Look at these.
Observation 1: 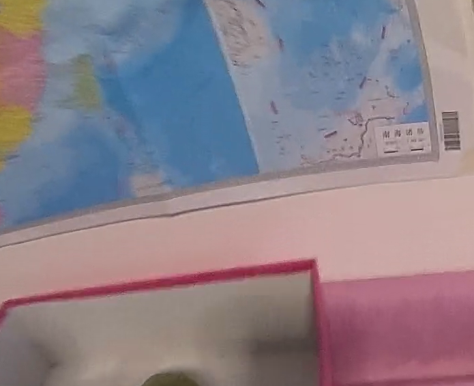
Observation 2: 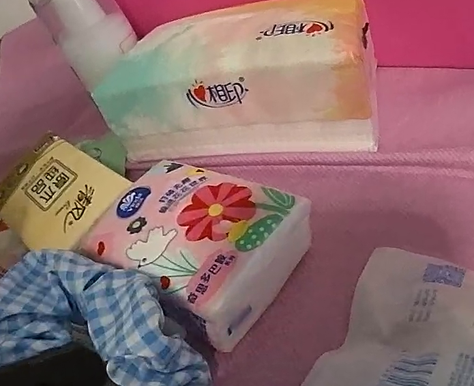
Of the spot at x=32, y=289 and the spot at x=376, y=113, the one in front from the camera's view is the spot at x=32, y=289.
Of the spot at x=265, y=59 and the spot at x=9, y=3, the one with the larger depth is the spot at x=9, y=3.
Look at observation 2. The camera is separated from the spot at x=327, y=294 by 13.5 centimeters.
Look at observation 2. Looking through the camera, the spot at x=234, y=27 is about 18.4 centimeters away.
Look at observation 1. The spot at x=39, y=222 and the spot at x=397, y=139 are 31.6 centimeters apart.
